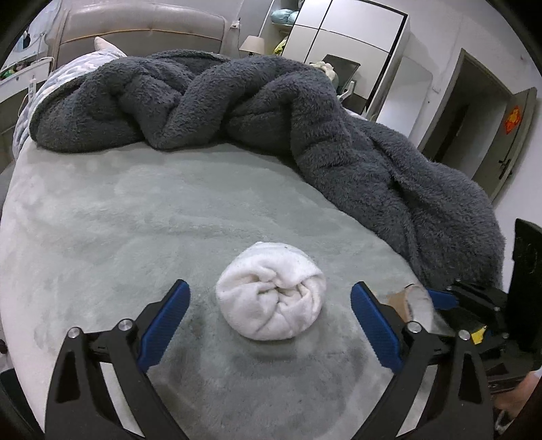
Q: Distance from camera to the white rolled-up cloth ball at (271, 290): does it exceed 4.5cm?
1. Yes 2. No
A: 1
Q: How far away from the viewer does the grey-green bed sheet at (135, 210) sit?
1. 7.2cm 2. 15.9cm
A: 2
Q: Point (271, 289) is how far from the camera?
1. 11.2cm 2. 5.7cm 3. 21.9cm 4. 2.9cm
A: 1
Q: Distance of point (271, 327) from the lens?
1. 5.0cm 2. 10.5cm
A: 2
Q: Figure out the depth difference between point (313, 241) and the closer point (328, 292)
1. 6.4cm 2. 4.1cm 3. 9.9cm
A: 2
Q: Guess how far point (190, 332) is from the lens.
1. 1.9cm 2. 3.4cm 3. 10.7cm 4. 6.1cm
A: 3
